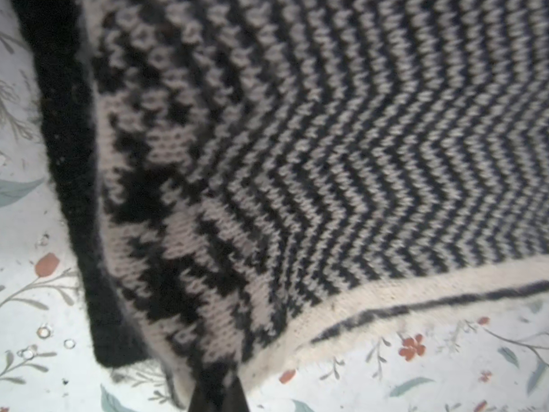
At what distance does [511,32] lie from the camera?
0.14 m

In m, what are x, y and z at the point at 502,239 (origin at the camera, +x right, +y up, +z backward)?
(0.111, -0.016, -0.170)

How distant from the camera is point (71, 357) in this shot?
0.398 ft

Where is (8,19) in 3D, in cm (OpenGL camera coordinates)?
(-8.6, 5.7, -8.8)

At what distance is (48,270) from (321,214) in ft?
0.37

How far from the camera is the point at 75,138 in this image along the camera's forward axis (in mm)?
101

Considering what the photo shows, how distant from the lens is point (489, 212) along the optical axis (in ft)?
0.53

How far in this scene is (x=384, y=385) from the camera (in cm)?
18.9

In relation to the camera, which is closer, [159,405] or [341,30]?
[341,30]

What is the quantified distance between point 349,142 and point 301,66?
1.34 inches

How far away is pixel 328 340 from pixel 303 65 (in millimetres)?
122

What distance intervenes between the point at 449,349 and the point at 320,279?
11.0cm

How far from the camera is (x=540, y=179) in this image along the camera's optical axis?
164 mm

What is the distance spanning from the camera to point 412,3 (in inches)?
4.75

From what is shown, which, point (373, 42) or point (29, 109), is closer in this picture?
point (29, 109)

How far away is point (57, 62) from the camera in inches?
3.73

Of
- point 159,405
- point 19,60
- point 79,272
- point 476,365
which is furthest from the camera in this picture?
point 476,365

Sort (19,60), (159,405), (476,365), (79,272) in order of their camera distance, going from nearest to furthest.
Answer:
(19,60), (79,272), (159,405), (476,365)

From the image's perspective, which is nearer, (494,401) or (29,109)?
(29,109)

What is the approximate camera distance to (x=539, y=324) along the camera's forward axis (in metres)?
0.21

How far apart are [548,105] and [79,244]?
0.674 feet

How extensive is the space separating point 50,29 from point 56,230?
0.07 metres

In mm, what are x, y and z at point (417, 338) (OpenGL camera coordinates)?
(80, -71, -185)
